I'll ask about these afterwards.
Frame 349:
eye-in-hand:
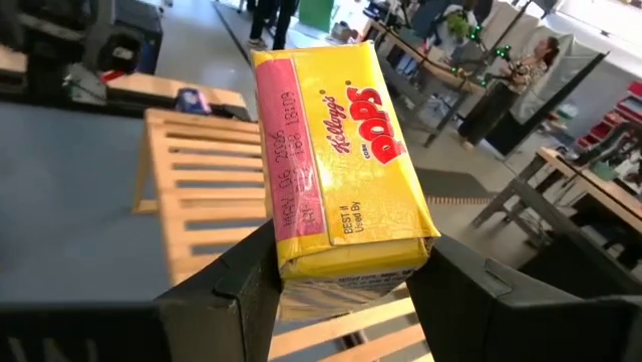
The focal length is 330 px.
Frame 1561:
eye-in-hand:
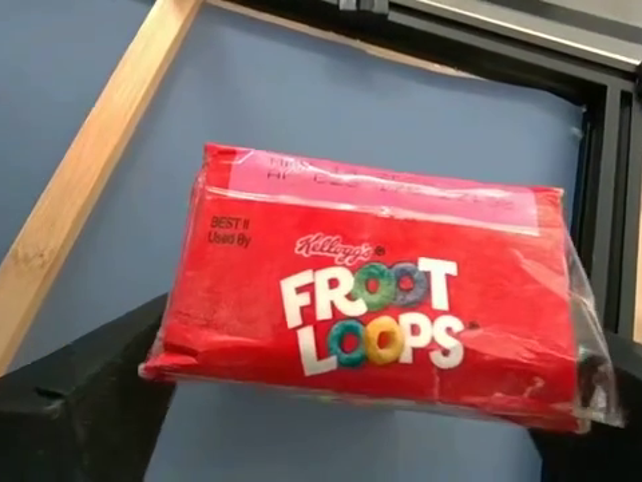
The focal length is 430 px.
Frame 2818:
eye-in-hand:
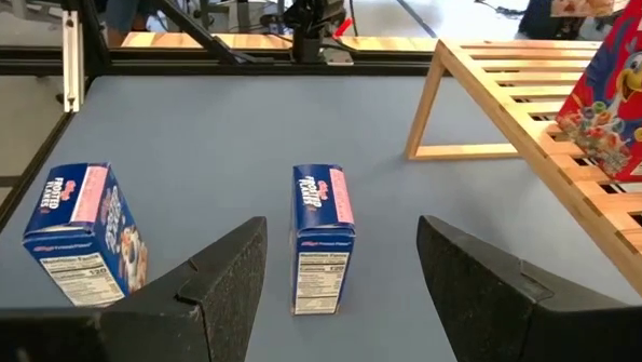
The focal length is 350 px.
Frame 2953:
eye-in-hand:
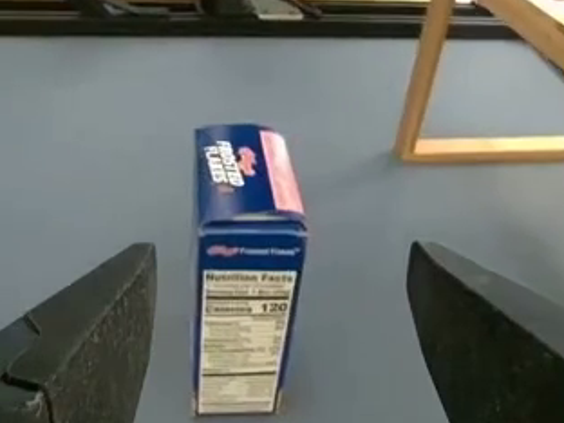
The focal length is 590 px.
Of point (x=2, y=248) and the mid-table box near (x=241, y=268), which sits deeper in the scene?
Point (x=2, y=248).

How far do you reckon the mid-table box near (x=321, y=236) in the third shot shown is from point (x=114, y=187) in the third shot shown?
About 174mm.

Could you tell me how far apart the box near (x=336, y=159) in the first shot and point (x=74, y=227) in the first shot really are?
About 471mm.

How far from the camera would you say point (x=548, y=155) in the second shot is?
About 231mm.

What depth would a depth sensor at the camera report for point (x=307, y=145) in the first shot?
About 86mm.

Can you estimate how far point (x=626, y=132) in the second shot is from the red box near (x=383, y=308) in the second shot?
About 224mm.

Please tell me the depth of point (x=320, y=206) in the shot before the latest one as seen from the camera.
About 254mm.

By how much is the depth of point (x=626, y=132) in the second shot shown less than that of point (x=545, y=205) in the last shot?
234mm.

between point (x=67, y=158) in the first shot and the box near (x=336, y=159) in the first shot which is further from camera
Point (x=67, y=158) in the first shot.

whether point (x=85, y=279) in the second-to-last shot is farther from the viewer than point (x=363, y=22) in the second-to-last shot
No.

